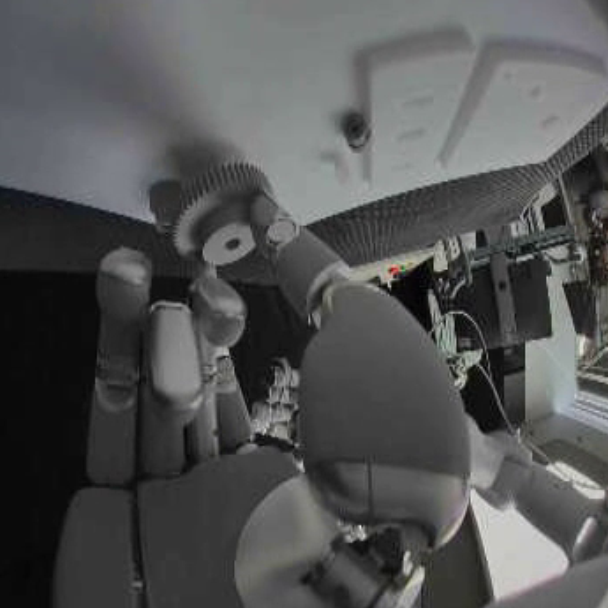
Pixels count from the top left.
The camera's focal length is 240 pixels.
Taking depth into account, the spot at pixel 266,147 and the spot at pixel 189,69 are 6.1 cm apart.
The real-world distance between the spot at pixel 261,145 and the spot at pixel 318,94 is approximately 3.9 cm.
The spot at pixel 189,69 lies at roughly 6.2 cm from the camera.
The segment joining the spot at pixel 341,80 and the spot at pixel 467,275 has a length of 112.8 cm.
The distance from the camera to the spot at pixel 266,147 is 12.1 cm.
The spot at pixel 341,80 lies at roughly 8.9 cm from the camera.
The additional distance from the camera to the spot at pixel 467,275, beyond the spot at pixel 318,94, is 86.1 cm.
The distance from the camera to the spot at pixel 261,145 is 11.8 cm.
